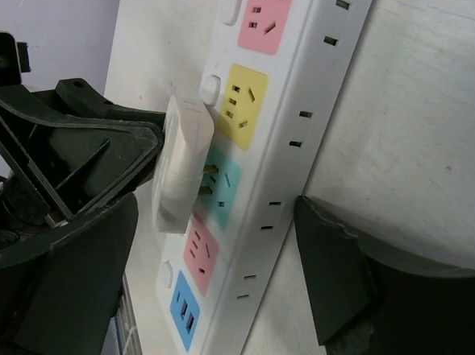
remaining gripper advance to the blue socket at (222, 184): 0.01 m.
